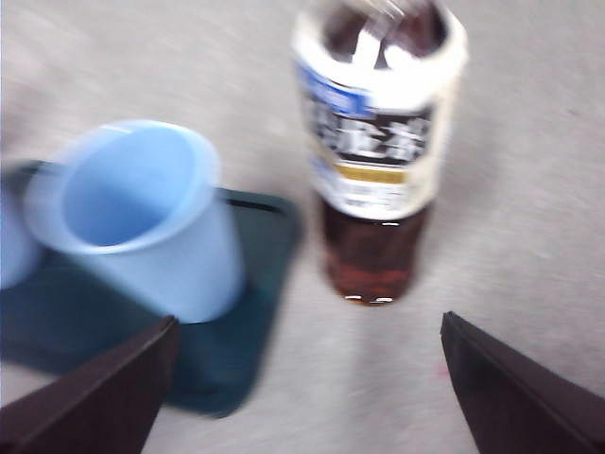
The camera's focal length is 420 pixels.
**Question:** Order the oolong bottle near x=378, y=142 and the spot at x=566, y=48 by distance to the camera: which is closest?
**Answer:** the oolong bottle near x=378, y=142

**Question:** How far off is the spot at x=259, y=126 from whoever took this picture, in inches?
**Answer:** 15.0 inches

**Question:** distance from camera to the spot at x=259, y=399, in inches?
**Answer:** 9.8 inches

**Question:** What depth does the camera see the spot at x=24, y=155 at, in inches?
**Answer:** 15.3 inches

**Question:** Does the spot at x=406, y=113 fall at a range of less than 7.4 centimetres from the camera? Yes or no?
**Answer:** no

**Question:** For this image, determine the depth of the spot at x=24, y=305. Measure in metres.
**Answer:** 0.293 metres

